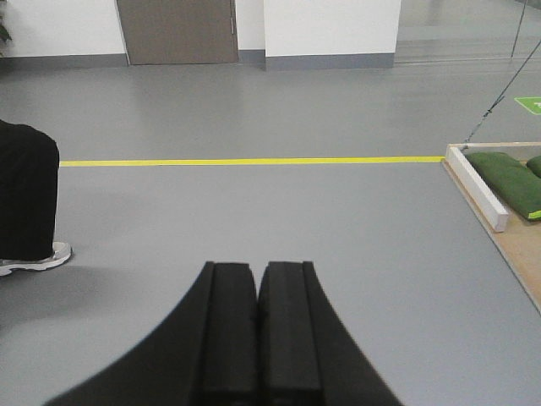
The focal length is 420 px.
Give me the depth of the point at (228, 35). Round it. Roughly 11 ft.
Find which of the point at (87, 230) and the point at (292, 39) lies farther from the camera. It would be the point at (292, 39).
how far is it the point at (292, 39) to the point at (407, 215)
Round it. It comes to 6 ft.
